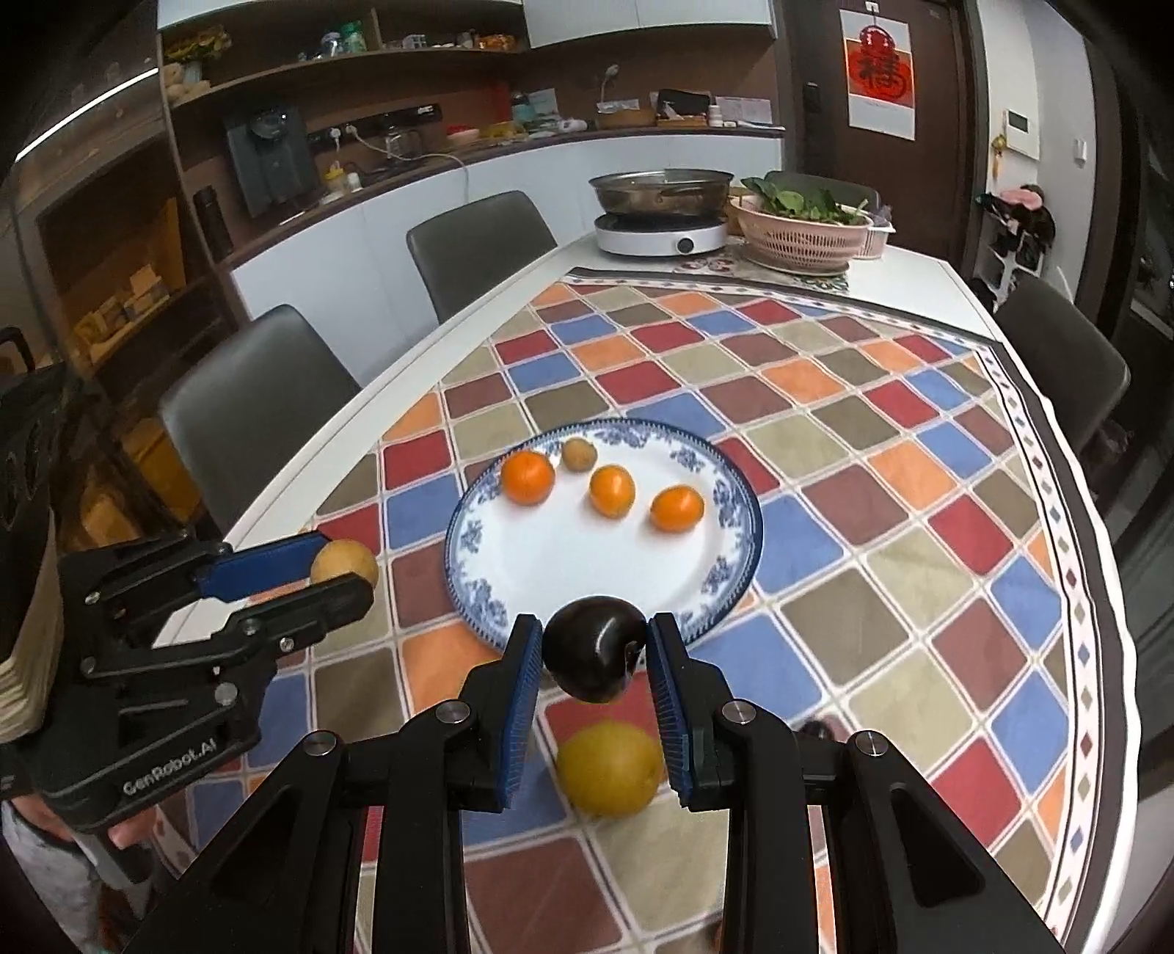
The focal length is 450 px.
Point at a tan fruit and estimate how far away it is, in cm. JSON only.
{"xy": [345, 562], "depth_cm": 14.4}
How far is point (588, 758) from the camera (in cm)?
17.5
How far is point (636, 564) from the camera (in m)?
0.289
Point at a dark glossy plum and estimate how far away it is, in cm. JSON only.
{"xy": [593, 649], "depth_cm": 11.1}
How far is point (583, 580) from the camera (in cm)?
28.7
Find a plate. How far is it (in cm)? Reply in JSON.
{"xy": [580, 558], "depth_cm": 29.8}
